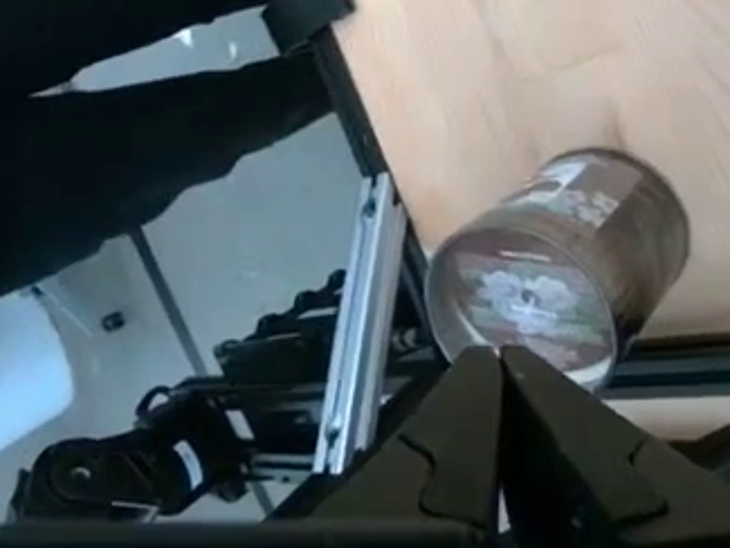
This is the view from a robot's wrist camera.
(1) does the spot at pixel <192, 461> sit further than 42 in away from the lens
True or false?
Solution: false
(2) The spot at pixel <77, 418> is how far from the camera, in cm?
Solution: 221 cm
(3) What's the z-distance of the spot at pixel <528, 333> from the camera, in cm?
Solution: 26 cm
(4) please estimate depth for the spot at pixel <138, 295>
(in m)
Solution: 1.78 m
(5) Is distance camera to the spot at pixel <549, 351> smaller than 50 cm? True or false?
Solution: true
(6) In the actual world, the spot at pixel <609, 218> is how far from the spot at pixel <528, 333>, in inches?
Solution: 2 in
